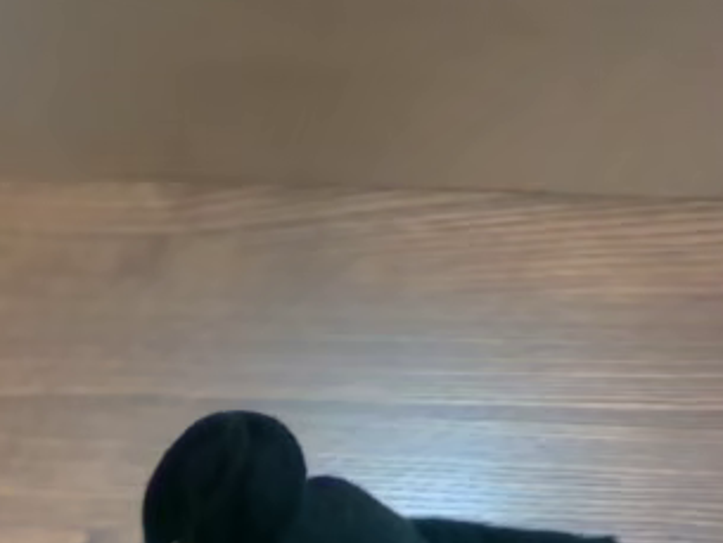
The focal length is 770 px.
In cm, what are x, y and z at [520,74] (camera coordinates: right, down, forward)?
(8.6, -10.9, 45.1)

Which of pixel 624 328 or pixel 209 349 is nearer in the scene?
pixel 209 349

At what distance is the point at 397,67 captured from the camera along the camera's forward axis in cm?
44.1

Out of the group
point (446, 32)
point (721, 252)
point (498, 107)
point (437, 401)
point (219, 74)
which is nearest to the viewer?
point (446, 32)

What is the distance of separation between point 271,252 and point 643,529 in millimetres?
298

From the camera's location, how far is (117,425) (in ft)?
1.572

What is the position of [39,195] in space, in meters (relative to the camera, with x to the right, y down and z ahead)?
(-0.237, -0.056, 0.542)

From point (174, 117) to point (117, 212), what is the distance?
0.337ft

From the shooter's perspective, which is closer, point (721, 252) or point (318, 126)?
point (318, 126)

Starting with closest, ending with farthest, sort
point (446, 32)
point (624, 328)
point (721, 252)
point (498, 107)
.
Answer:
point (446, 32), point (498, 107), point (624, 328), point (721, 252)

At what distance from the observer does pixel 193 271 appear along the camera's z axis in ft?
1.749

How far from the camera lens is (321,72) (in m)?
0.443

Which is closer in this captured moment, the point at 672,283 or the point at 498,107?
the point at 498,107

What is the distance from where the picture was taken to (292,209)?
1.850 feet

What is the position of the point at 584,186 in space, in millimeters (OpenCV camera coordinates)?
(156, -60, 583)

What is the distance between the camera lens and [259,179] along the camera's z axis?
563 millimetres

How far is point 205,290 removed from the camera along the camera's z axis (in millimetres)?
528

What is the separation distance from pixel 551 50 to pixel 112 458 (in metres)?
0.351

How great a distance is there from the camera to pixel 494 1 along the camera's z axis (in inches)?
15.45

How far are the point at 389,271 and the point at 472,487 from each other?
156 mm

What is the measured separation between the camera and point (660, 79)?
0.462 m

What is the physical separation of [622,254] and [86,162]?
0.388 meters

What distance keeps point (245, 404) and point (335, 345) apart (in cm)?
7.3
